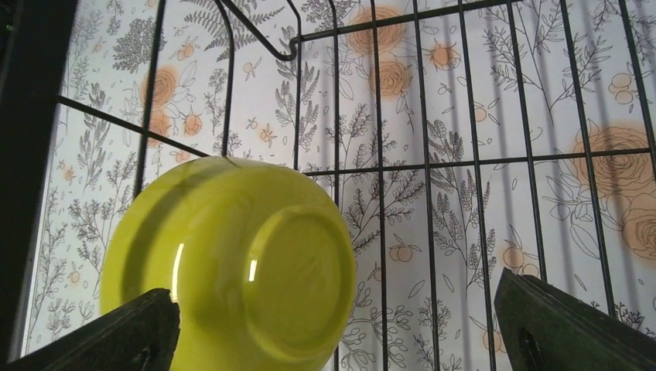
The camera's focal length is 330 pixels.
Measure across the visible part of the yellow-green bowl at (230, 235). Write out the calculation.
Physical span ≈ 9.5 cm
Opposite edges: (104, 264), (354, 264)
Span in the image = 354 − 104 = 250 px
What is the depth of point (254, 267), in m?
0.110
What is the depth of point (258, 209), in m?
0.117
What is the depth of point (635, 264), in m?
0.170
